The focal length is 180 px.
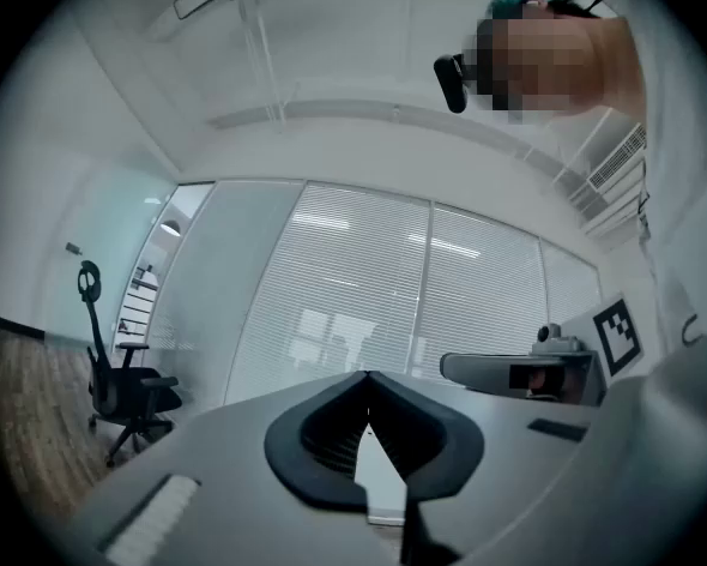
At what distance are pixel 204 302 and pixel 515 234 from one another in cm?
270.8

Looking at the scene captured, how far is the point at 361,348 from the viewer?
1.062 metres

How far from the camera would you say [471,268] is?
1.178 metres

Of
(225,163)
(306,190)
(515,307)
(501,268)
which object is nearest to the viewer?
(515,307)

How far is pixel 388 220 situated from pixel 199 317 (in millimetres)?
1676

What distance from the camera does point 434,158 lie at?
1.342 m

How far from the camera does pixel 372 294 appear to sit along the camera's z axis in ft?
3.823

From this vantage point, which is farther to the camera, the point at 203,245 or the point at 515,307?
the point at 203,245

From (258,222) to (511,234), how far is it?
2213 mm

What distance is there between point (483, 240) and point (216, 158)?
315.8cm

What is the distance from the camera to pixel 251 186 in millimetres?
1567

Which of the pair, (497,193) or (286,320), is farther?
(497,193)

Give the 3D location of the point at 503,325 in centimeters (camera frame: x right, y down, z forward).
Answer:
(106.6, 30.3, 103.2)

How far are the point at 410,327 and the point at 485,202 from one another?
1277 millimetres

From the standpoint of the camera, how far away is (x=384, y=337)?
3.525ft

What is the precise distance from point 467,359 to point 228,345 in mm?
1428

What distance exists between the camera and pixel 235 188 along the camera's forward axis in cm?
157.7

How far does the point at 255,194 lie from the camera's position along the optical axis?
1.519 metres

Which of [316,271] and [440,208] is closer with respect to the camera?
[316,271]

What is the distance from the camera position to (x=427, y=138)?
1.402m

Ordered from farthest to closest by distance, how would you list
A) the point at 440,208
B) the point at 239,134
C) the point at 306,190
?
the point at 239,134, the point at 306,190, the point at 440,208

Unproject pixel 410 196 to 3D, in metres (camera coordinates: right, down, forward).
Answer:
(0.472, -0.733, 1.386)

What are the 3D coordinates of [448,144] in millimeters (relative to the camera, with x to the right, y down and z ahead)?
(900, -1339, 1353)
